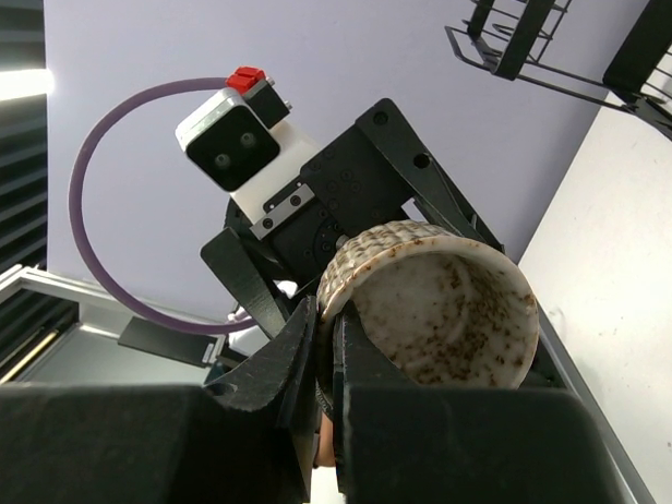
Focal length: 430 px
What's the depth of point [430, 248] in this frame?
Answer:
Maybe 12.7 centimeters.
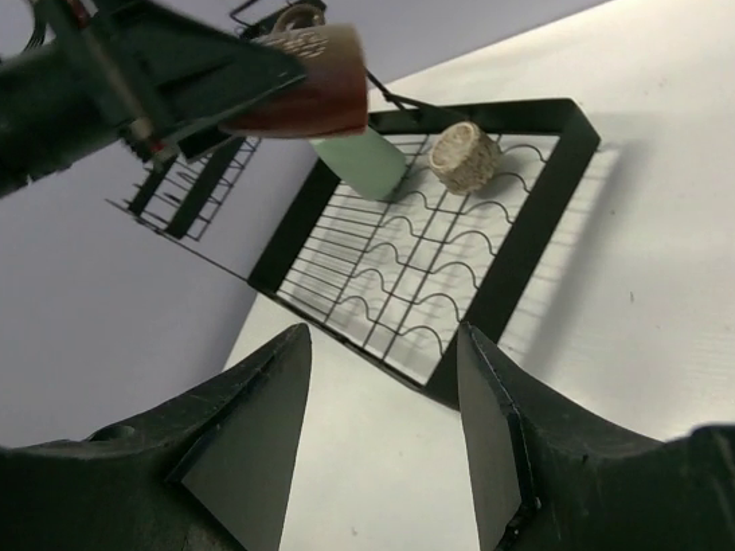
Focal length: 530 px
What's the depth of point [375, 491] in this frame?
Answer:
Maybe 49.3 centimeters.
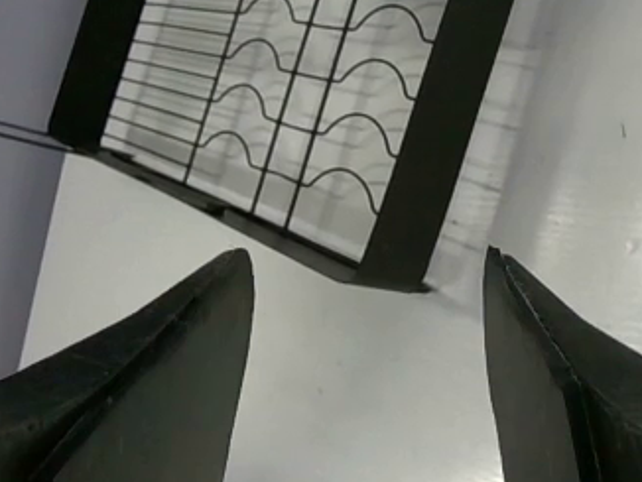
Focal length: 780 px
What's the depth of point [597, 378] in this frame?
Answer:
Maybe 8.5 centimeters.
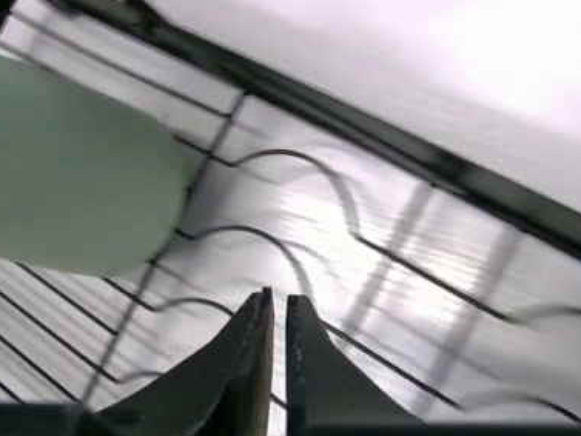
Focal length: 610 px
What's the depth of point [549, 134] in this frame?
Answer:
Maybe 23.7 centimeters.
